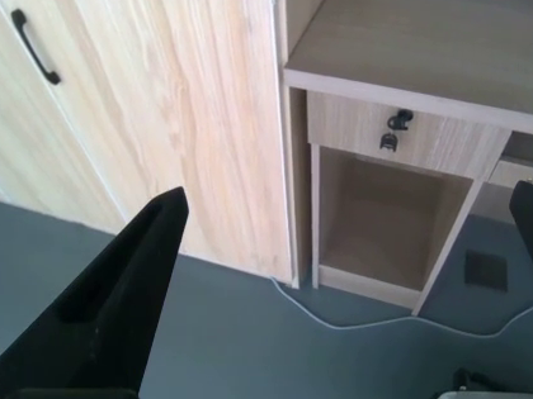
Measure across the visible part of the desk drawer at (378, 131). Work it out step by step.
True span ≈ 29.5 cm
Opposite edges: (309, 118), (498, 155)
Span in the image = √((498 − 309)² + (155 − 118)²) = 193 px
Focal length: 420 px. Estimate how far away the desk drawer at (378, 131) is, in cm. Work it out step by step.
Depth = focal length × true span ÷ span in the image = 420 × 29.5 ÷ 193 = 64.2 cm
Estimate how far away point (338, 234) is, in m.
1.124
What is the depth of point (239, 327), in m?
1.098
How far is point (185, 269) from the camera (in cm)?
119.5
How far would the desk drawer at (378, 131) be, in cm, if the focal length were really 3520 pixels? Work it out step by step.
Depth = focal length × true span ÷ span in the image = 3520 × 29.5 ÷ 193 = 538.0 cm
